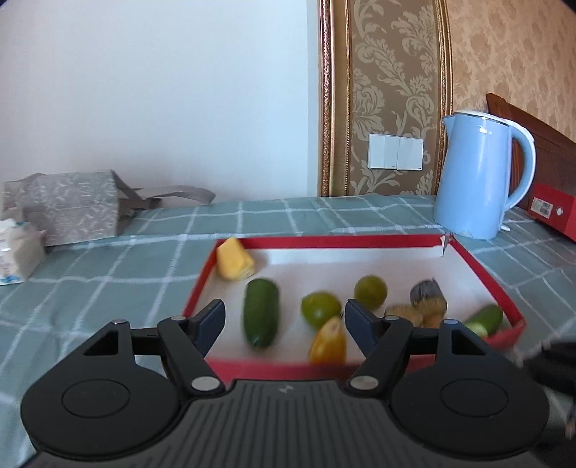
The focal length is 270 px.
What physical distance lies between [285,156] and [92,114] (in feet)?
1.875

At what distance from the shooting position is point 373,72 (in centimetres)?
56.7

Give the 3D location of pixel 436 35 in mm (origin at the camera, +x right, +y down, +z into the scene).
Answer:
(430, -576, 536)

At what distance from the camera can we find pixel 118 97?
555 mm

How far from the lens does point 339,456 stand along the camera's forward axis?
36 mm

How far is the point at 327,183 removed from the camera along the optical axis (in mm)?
653

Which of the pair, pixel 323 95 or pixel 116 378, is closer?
pixel 116 378

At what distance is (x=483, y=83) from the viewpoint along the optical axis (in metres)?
0.656

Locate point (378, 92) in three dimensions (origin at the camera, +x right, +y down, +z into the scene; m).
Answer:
(0.228, -0.357, 0.591)

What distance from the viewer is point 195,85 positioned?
0.588m

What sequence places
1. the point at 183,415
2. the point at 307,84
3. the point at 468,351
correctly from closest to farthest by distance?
1. the point at 183,415
2. the point at 468,351
3. the point at 307,84

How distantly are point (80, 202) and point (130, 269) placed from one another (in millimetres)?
186

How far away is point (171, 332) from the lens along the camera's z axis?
85mm

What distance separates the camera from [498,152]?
0.366 m

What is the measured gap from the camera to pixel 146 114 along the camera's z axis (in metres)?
0.592

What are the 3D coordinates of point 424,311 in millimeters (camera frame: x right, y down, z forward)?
(128, 71, 223)

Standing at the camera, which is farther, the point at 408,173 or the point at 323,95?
the point at 408,173

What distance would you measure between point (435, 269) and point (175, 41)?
0.760 m

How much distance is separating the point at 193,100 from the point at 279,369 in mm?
660

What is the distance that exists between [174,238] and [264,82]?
1.525 feet

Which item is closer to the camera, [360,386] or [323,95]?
[360,386]

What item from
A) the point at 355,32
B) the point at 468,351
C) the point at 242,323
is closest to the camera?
the point at 468,351

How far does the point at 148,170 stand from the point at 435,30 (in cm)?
91.7
